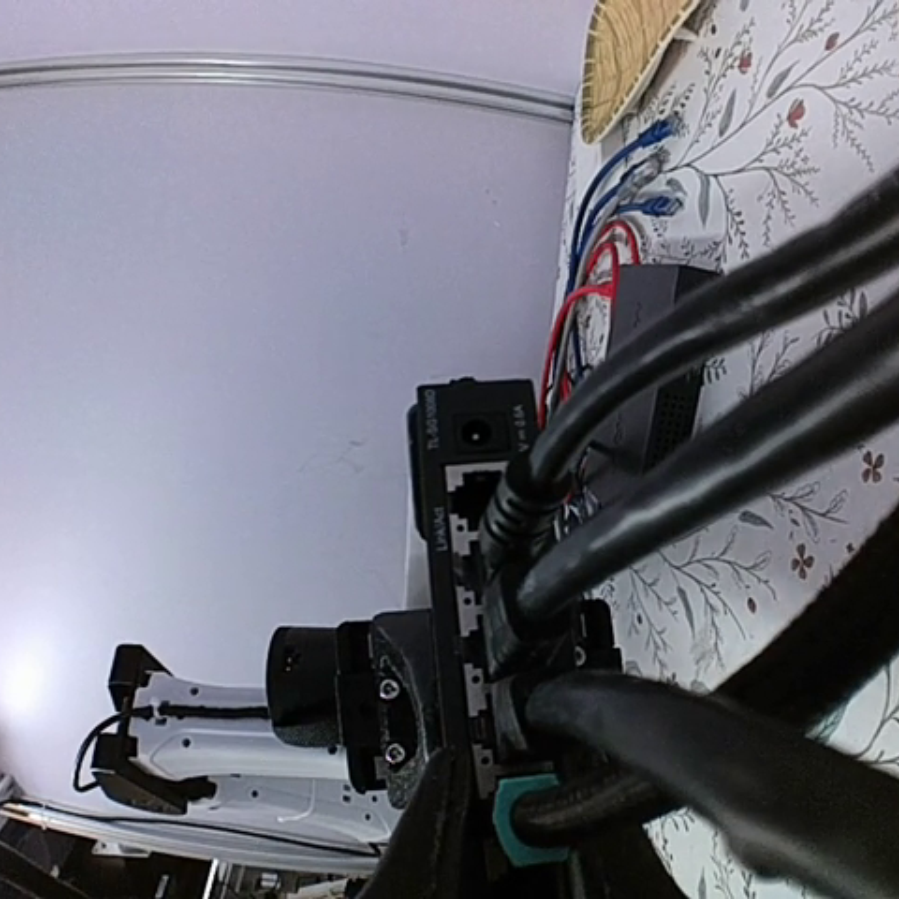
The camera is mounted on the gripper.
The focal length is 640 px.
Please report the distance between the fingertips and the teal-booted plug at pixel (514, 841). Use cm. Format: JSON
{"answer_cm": 3}
